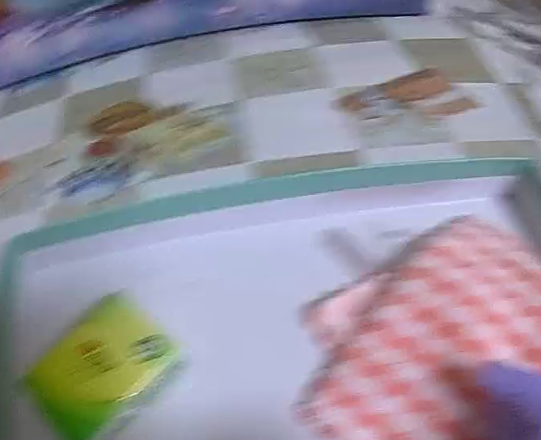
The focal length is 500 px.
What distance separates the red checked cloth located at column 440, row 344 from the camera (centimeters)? 19.6 cm
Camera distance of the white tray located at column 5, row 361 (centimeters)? 21.0 cm
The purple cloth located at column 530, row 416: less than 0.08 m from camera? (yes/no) no
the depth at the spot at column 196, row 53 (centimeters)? 39.1 cm
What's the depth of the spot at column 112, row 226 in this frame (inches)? 9.8 in
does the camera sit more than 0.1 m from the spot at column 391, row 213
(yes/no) yes
